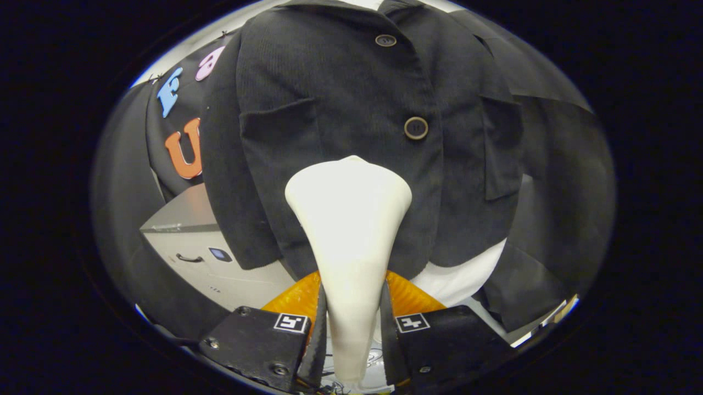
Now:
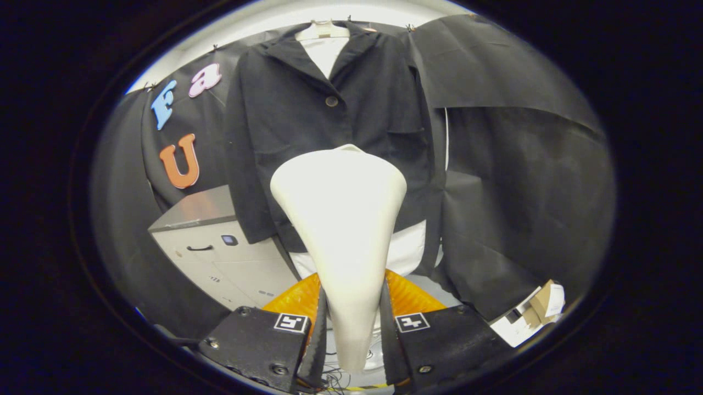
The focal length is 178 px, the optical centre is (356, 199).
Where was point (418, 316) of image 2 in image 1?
on the gripper
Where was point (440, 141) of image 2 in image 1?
hidden
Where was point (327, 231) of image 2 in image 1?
moved
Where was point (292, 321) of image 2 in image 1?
on the gripper
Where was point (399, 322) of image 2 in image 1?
on the gripper
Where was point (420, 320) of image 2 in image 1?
on the gripper
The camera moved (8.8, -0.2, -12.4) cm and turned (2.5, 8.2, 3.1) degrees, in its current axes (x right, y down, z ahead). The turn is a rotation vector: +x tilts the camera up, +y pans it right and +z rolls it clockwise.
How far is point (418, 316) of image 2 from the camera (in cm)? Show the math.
Same point in image 1: it moves with the camera, so can't triangulate
Depth by eye: about 6.4 cm
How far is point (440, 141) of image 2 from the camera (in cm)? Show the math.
Same point in image 1: hidden, so can't triangulate
Depth by eye: about 79.5 cm
